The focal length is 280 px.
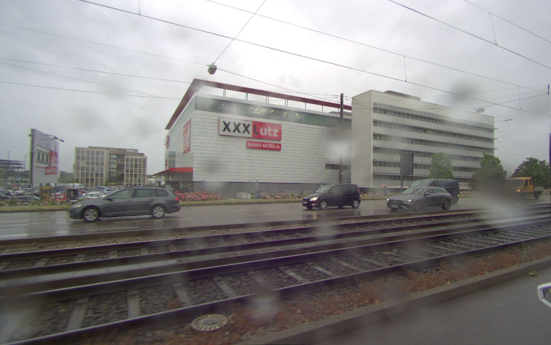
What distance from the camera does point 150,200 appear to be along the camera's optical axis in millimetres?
12975

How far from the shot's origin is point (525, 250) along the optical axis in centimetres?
649

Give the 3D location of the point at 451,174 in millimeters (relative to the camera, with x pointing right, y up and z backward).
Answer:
(28472, -32, -46243)

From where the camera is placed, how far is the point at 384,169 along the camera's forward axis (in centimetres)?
7677

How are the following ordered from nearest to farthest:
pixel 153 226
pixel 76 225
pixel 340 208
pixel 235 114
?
pixel 76 225
pixel 153 226
pixel 340 208
pixel 235 114

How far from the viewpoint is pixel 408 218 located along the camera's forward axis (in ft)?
40.6

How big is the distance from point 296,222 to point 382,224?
3471 millimetres

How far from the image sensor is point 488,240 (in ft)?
27.5

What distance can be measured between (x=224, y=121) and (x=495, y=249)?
70.9m

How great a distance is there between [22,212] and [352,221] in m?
20.6

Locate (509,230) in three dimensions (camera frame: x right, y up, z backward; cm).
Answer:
(820, -189, -1000)

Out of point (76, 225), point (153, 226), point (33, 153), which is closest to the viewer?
point (76, 225)

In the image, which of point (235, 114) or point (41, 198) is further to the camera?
point (235, 114)

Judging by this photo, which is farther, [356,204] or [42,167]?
[42,167]

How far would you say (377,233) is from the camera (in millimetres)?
9288

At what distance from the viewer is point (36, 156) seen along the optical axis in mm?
23416

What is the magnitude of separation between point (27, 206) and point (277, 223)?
18.9 m

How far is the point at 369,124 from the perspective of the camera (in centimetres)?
7434

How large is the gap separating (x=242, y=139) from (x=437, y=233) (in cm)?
6912

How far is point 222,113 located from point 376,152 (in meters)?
41.8

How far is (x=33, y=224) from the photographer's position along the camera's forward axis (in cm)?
1144

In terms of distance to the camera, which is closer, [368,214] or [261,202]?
[368,214]

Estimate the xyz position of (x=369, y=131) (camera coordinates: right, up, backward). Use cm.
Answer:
(2423, 1093, -7430)
